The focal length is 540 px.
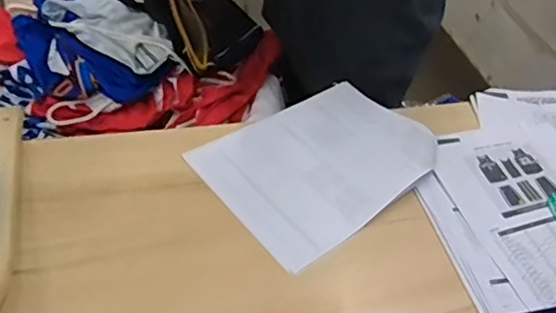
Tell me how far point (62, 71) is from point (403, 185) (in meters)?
0.57

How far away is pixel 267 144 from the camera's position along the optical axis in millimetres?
721

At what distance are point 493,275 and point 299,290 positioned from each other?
8.59 inches

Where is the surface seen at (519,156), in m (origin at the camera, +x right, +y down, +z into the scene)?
(0.331, -0.001, 0.718)

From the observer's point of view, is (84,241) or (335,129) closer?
(84,241)

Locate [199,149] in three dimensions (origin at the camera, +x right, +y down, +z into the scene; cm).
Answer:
(-9.7, -0.7, 70.0)

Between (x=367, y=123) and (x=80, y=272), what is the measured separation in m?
0.41

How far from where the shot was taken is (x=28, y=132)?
89.4 cm

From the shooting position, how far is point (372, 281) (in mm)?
576

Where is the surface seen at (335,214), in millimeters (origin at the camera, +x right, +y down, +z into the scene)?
(69, 70, 642)

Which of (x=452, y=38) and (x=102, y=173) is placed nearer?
(x=102, y=173)

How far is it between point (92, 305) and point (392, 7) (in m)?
0.56

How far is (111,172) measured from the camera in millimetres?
670

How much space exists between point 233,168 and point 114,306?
8.68 inches

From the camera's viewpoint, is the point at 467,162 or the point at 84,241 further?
the point at 467,162

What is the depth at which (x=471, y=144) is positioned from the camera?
72.9 cm

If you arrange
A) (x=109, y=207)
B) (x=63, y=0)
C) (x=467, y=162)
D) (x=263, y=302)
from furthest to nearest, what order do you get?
(x=63, y=0), (x=467, y=162), (x=109, y=207), (x=263, y=302)

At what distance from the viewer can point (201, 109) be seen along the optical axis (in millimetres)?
879

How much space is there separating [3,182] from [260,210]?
0.28 metres

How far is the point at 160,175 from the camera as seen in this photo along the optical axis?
2.205ft

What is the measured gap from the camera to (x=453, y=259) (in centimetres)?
59.8

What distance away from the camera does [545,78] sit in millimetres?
2040

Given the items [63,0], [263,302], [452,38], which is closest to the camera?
[263,302]
